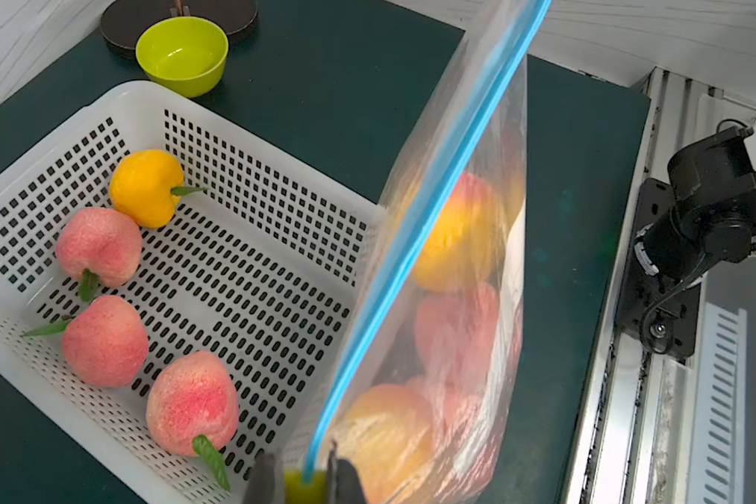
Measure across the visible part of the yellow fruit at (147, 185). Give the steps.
True span ≈ 6.9 cm
Edges: (120, 161), (175, 209)
Span in the image = √((175 - 120)² + (209 - 161)²) = 73 px
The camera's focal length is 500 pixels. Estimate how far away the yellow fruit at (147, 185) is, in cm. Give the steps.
Depth = focal length × true span / span in the image = 500 × 6.9 / 73 = 47.3 cm
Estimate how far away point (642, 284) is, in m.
0.51
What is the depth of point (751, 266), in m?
0.54
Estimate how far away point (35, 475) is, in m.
0.41
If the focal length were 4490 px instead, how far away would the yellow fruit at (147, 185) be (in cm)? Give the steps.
Depth = focal length × true span / span in the image = 4490 × 6.9 / 73 = 424.4 cm
